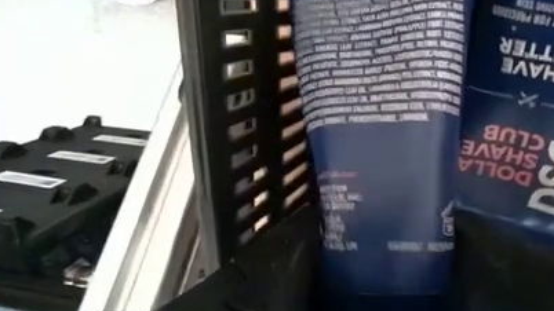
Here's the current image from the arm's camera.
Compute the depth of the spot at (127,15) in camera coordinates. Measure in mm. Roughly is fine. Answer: 1103
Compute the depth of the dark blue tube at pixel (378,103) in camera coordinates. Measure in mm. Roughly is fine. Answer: 83
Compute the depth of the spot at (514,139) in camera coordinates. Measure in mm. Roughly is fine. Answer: 100
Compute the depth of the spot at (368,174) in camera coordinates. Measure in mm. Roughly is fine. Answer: 85
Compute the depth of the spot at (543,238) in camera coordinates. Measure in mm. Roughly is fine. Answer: 103
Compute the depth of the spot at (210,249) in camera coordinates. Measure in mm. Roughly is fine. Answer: 104
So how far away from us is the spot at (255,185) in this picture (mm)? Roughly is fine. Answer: 110
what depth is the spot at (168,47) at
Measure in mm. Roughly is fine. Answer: 1102
